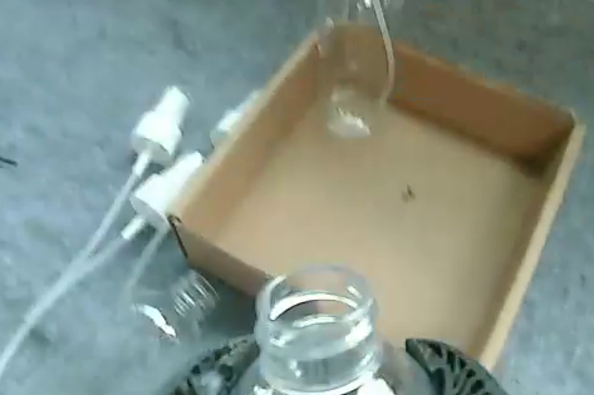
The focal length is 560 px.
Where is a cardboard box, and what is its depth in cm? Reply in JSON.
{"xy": [438, 206], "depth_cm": 31.1}
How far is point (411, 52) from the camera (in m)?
0.313
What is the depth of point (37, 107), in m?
0.327
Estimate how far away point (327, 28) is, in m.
0.275
